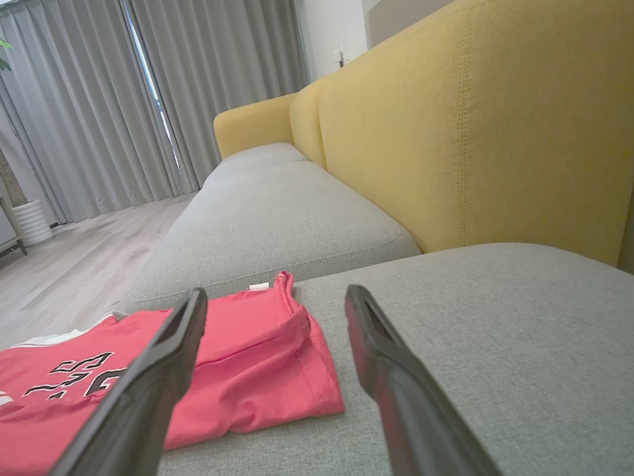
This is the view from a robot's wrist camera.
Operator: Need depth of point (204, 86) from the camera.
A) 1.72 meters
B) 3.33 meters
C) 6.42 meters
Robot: B) 3.33 meters
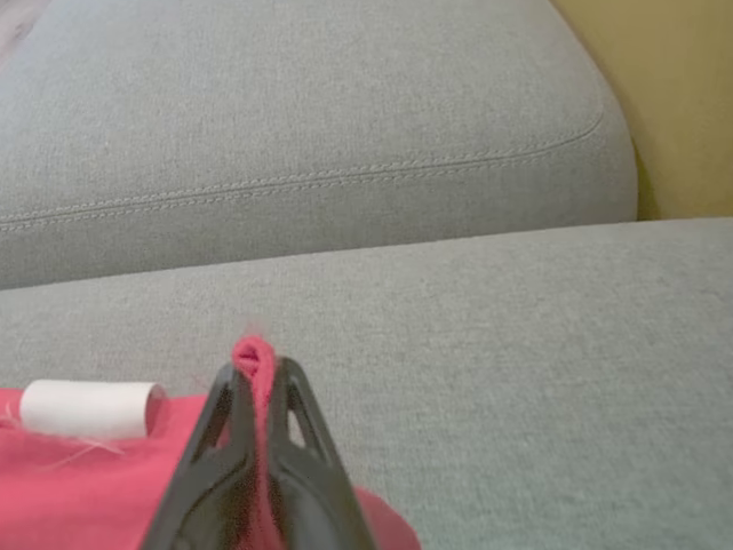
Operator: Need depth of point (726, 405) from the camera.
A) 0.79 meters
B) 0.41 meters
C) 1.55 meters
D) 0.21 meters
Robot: D) 0.21 meters
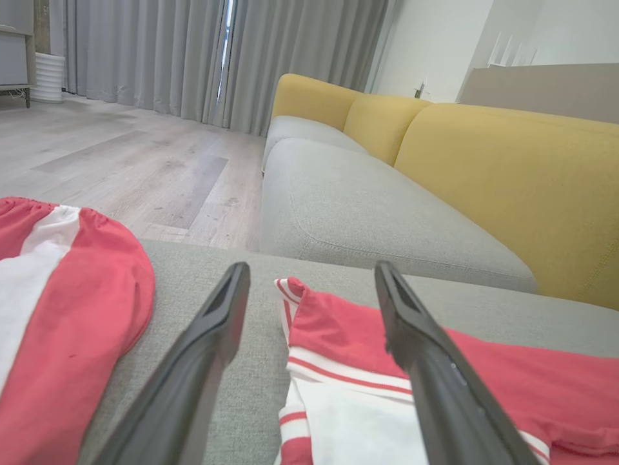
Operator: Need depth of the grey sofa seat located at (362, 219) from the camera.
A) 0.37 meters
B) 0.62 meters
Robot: B) 0.62 meters
